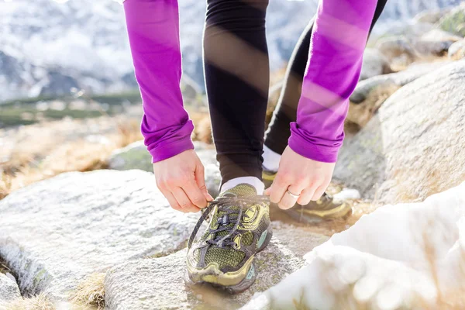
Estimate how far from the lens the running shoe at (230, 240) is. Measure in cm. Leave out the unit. 80.1
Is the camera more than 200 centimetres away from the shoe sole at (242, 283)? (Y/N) N
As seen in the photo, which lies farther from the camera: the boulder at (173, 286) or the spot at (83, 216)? spot at (83, 216)
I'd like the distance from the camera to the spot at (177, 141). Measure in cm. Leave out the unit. 77.8
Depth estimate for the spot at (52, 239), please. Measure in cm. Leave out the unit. 105.4
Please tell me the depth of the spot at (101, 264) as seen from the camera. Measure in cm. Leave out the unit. 94.9
